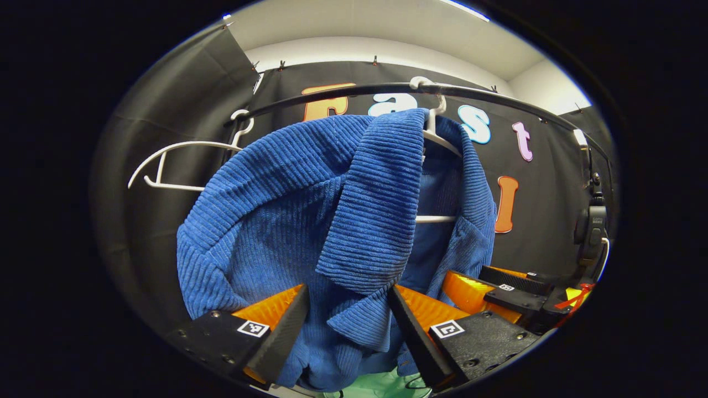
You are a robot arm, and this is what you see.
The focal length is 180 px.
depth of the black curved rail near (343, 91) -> Roughly 7.4 in from the viewpoint.
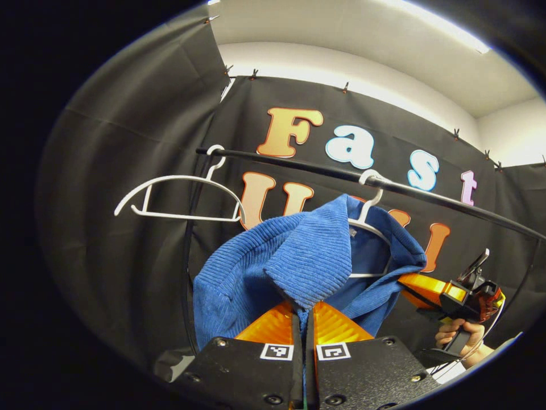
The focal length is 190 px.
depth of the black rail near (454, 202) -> Roughly 6.9 in from the viewpoint.
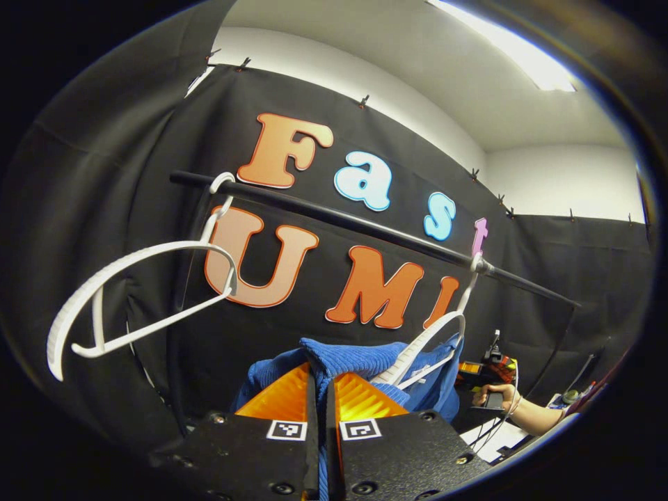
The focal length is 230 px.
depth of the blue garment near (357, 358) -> Roughly 4.9 in from the viewpoint.
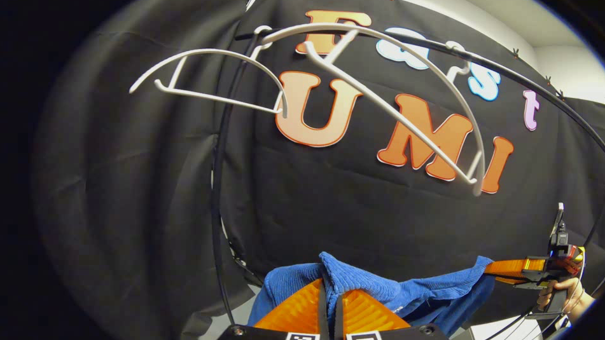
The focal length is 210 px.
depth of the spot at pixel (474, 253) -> Roughly 25.4 in from the viewpoint.
